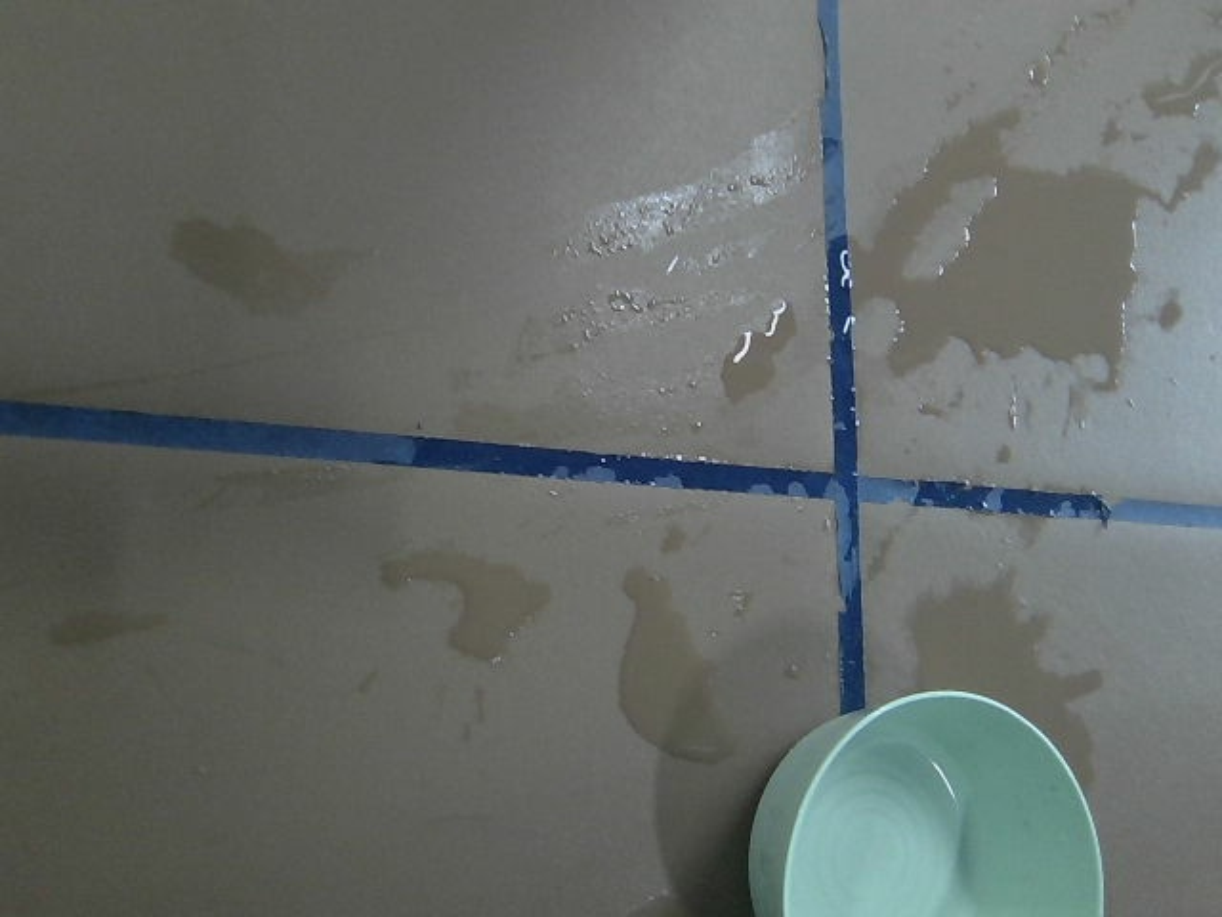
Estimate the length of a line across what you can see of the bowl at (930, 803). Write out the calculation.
Actual size ≈ 10.9 cm
Edge pixels: (760, 804), (1085, 804)
Apparent size = 1085 - 760 = 325 px
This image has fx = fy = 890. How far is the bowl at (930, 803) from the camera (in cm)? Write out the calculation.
Distance = focal length × actual size / apparent size = 890 × 10.9 / 325 = 29.8 cm
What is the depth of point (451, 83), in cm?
30.9
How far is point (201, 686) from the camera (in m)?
0.255
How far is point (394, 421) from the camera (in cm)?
28.4
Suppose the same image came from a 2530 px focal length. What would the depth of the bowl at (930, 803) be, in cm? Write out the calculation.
Distance = focal length × actual size / apparent size = 2530 × 10.9 / 325 = 84.9 cm
